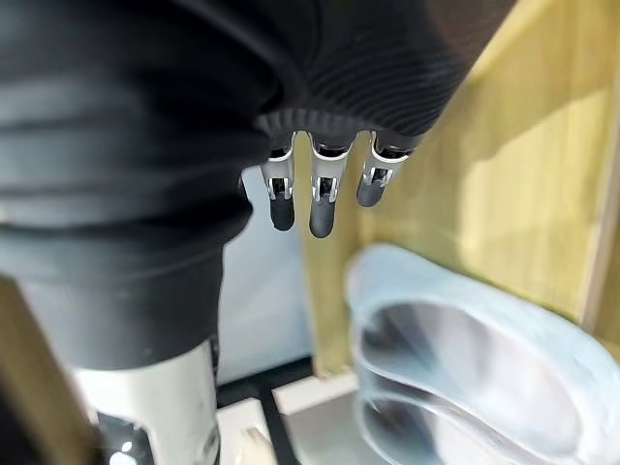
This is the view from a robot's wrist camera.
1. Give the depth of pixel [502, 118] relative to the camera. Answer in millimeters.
162 mm
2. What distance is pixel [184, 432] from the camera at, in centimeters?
6.3 cm
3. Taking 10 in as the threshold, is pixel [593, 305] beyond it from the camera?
no
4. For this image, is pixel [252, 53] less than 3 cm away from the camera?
no
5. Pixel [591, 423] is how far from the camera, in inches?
5.4 in
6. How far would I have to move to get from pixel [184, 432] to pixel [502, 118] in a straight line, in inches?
7.9 in
